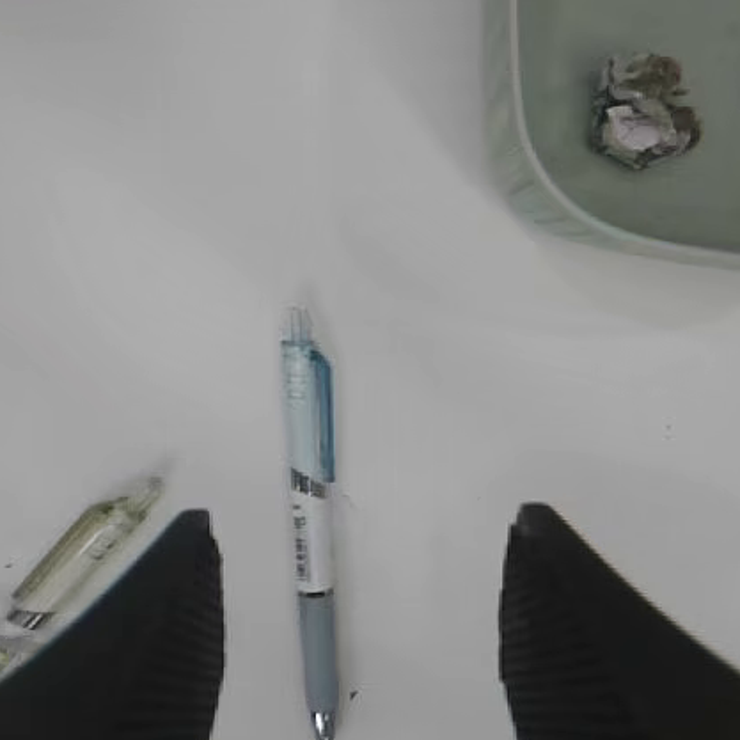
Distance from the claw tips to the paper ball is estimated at 20 cm.
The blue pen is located 17 cm from the end effector's fingertips.
